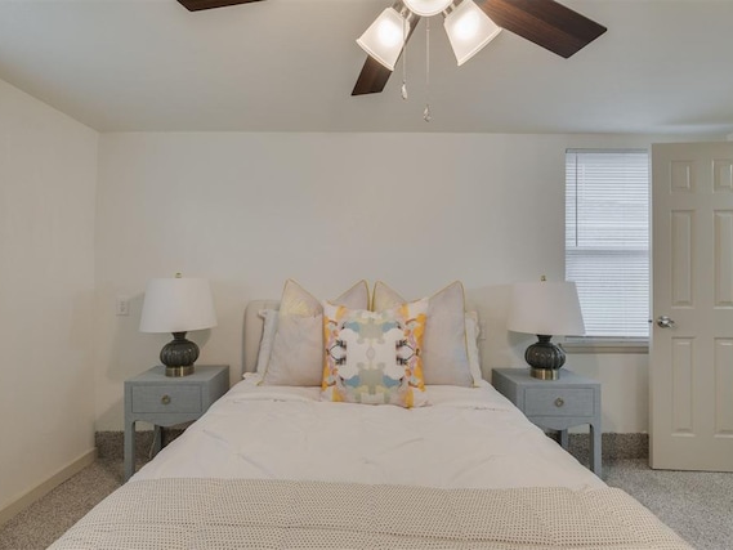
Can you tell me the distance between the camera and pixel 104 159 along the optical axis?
2753mm

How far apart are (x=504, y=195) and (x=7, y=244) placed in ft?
9.60

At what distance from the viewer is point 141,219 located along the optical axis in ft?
9.08

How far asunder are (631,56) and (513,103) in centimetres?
60

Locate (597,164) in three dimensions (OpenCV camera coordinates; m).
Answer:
(1.58, -0.76, 2.91)

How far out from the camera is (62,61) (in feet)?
6.04

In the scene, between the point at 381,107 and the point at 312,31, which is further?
the point at 381,107

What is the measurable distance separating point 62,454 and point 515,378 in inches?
109

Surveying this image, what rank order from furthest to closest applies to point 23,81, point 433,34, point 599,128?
point 599,128 > point 23,81 > point 433,34

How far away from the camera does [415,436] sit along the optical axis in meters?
1.54

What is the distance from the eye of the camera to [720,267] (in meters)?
2.69

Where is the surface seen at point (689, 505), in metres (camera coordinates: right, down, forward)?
(1.73, 1.24, 2.29)

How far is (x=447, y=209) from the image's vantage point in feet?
9.31

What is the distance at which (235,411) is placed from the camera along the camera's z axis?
71.1 inches

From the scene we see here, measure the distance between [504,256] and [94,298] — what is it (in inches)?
110

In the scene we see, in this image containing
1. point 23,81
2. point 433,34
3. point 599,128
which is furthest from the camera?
point 599,128

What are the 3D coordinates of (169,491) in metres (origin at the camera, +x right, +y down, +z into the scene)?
(-0.52, 0.57, 1.08)

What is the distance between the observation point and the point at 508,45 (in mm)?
1753

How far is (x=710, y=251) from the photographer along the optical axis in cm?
270

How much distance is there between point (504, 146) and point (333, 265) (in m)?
1.42

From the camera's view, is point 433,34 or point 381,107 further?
point 381,107

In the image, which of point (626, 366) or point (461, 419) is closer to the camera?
point (461, 419)

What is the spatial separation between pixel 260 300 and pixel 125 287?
3.10 ft
